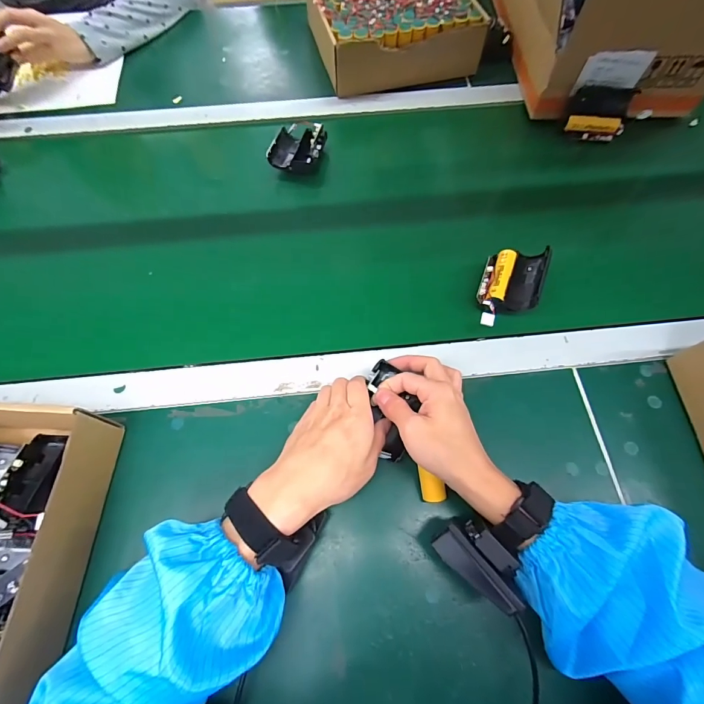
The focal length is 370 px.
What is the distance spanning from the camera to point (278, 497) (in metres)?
0.27

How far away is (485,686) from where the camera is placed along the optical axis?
0.962ft

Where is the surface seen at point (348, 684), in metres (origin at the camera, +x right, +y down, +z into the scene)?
(-0.003, 0.264, 0.297)

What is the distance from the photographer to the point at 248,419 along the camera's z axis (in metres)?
0.38

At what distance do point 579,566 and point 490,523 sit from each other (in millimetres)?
61

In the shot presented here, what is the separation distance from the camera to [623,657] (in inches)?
9.51

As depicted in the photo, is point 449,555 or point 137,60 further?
point 137,60

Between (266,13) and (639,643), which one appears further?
(266,13)

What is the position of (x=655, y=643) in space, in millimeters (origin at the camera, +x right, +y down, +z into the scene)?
(189, 181, 232)

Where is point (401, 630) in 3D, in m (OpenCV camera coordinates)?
(0.041, 0.232, 0.311)

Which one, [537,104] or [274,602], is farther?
[537,104]

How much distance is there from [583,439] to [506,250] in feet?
0.73

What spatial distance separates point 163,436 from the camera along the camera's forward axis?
0.38m

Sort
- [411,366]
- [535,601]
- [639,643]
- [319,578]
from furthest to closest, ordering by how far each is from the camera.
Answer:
[411,366], [319,578], [535,601], [639,643]

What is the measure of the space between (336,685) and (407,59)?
768mm

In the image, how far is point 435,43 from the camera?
1.855ft

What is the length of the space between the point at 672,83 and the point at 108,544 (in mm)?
892

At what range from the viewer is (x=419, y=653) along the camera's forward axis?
0.995ft

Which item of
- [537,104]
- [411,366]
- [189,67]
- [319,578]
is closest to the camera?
[319,578]

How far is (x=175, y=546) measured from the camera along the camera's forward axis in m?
0.25

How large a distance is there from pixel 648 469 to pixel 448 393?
22.1cm

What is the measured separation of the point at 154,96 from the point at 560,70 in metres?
0.80

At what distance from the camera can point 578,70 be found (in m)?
0.50
